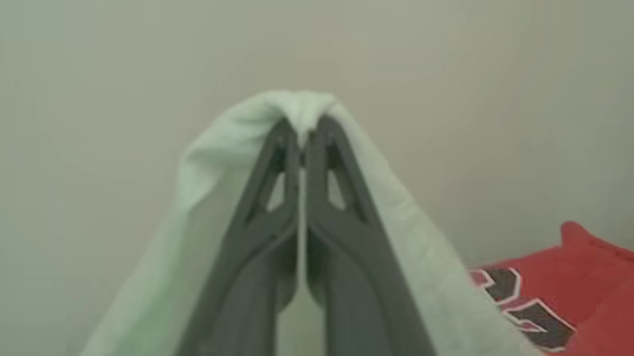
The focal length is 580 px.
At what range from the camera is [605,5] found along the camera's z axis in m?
0.49

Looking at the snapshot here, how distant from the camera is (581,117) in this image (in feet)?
1.70

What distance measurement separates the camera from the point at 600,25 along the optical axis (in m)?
0.49

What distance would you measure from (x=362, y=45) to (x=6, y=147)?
0.784ft

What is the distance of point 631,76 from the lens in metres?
0.53

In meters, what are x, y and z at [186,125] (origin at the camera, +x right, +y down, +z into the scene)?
(-0.083, -0.034, 0.368)

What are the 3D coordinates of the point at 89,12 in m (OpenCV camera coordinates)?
(-0.131, -0.096, 0.321)

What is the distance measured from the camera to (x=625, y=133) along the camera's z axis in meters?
0.55

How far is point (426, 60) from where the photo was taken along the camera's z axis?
430 millimetres

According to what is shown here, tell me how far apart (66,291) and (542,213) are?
40.4 cm

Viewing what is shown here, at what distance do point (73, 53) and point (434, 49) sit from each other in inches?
10.01

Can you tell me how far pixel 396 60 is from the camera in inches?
16.52

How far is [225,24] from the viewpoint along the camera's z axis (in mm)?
357

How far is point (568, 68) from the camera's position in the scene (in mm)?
494

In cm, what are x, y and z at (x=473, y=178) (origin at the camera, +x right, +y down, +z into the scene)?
(13.2, 0.0, 48.7)

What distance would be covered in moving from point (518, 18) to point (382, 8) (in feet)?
0.42

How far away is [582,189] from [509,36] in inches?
7.18
